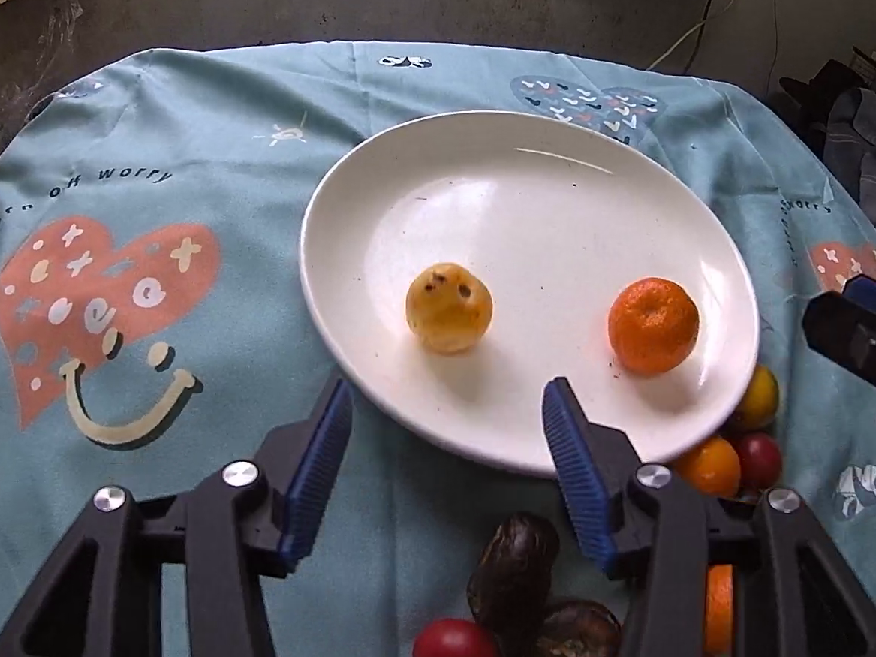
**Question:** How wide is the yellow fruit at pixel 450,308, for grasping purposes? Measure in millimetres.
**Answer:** 40 millimetres, roughly.

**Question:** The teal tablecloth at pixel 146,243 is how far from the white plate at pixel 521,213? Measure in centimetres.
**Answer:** About 23.2 centimetres.

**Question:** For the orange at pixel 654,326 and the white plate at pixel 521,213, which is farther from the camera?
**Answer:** That's the white plate.

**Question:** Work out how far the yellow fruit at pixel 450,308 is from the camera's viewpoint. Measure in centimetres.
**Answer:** 19.7 centimetres.

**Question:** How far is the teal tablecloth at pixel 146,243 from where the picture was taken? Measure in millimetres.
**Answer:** Somewhere near 227 millimetres.

